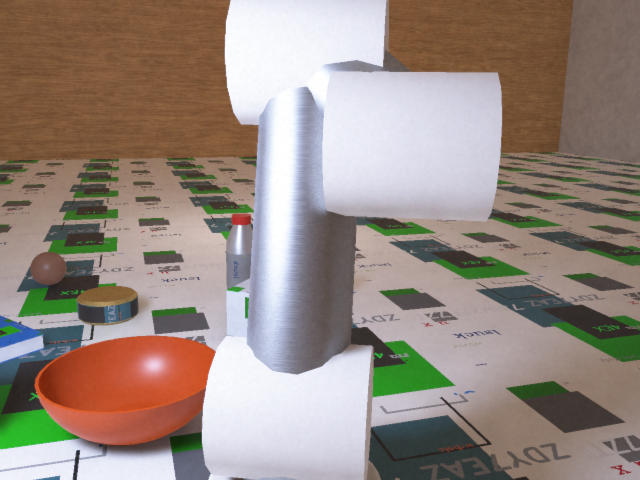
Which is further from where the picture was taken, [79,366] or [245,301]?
[245,301]

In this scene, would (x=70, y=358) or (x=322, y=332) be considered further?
(x=70, y=358)

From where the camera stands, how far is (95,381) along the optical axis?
0.652m

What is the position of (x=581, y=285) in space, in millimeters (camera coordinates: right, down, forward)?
(466, 81, 1098)

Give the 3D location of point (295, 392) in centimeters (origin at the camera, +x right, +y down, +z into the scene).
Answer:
(-1.7, 10.3, 41.5)

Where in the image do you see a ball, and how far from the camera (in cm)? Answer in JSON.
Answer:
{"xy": [48, 268], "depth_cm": 102.8}

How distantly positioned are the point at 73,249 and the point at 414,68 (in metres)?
2.669

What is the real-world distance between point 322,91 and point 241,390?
21.3 centimetres

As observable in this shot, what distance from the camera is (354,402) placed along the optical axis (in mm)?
409

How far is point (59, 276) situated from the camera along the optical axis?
3.425 feet

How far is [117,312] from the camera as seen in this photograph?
87.4cm

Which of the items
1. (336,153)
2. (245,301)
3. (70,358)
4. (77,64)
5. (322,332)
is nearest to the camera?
(336,153)

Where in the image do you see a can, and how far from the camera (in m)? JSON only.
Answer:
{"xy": [107, 305], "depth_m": 0.865}

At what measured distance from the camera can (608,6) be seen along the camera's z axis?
11.429 ft

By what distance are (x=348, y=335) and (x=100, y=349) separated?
1.115ft

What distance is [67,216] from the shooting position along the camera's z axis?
1650mm

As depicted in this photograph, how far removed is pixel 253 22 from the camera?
428 mm

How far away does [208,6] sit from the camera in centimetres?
312.6

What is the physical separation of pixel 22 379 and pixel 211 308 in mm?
305
